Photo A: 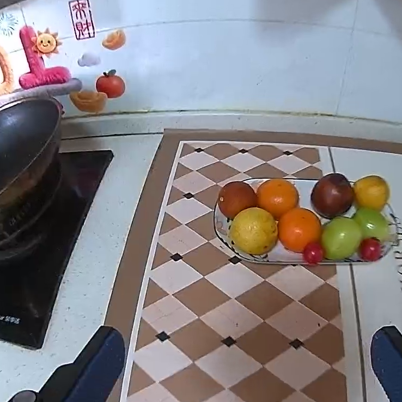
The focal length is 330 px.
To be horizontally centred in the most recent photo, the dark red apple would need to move left.
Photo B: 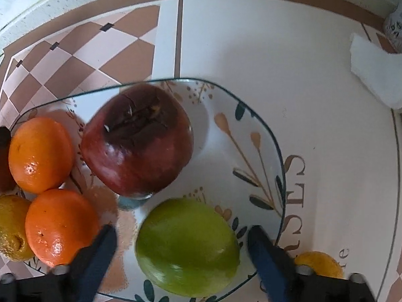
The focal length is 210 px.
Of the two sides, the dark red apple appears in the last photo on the left.
